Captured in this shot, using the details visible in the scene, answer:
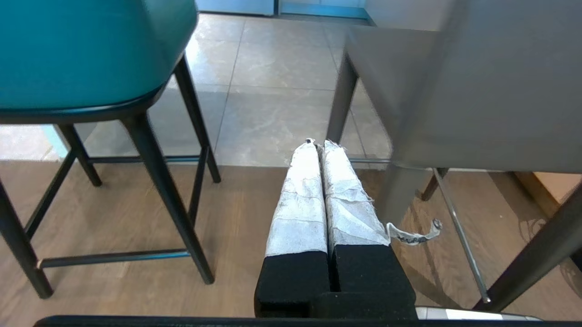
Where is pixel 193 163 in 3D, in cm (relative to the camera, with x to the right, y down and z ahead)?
(-36.3, -1.4, 107.4)

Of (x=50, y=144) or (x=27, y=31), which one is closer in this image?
(x=27, y=31)

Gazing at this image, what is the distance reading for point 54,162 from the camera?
40.64 inches

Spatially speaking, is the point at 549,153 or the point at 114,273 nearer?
the point at 549,153

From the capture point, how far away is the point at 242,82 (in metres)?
1.551

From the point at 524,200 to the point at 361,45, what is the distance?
950mm

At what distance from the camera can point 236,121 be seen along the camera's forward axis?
4.258ft

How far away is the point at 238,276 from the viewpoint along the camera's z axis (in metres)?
0.801

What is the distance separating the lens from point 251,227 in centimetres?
91.6

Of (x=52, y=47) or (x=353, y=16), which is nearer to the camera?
(x=52, y=47)

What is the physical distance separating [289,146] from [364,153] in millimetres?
308

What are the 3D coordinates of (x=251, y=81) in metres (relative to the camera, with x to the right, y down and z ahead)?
(-0.223, -0.457, 1.566)

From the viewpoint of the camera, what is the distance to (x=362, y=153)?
1210 mm

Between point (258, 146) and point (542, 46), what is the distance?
98.9 cm

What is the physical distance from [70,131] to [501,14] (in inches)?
37.52

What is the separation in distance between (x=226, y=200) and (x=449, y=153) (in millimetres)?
756

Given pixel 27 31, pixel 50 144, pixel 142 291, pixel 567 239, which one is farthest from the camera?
pixel 50 144

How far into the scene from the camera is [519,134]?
34.2 centimetres

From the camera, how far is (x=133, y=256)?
0.672 meters

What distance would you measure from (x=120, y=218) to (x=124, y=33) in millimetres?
716

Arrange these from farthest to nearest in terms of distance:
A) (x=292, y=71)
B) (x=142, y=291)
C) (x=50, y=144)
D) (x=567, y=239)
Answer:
(x=292, y=71) → (x=50, y=144) → (x=142, y=291) → (x=567, y=239)

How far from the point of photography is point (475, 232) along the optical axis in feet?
3.144

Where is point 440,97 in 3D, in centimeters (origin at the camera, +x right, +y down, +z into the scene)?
(15.3, -7.3, 30.6)
